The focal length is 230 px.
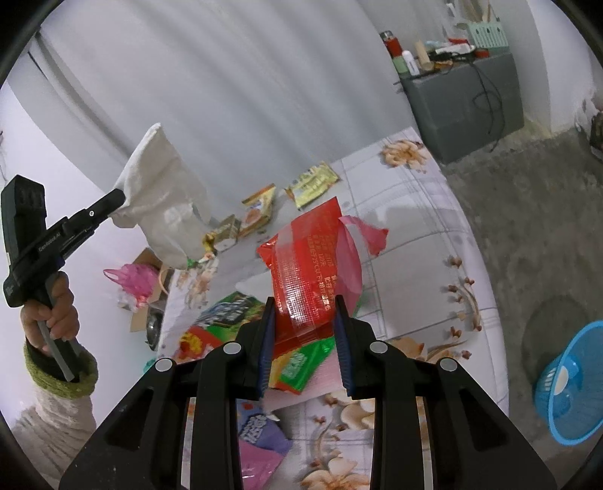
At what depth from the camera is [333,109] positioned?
0.833 metres

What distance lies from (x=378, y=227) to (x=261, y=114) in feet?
2.831

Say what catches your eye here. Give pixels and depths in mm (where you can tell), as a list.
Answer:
- blue basket (573, 381)
- red wrapper (309, 260): 121 mm

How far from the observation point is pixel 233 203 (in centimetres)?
124.9

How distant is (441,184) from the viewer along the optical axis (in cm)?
28.6

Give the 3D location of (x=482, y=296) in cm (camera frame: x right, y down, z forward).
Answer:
(17.9, 4.9, 18.4)

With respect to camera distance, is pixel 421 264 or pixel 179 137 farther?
pixel 179 137

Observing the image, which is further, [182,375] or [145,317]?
[145,317]

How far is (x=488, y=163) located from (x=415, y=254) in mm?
885

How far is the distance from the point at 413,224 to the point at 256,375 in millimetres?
245

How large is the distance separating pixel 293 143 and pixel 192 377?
106.3 centimetres

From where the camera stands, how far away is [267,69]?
716mm

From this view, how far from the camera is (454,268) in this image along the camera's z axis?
207mm

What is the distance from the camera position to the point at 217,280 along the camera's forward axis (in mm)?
446

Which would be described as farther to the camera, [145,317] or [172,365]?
[145,317]

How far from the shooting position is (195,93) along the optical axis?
76.3cm

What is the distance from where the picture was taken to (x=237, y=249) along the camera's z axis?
463 millimetres

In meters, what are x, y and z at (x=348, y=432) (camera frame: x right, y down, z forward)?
(0.037, 0.169, 0.161)
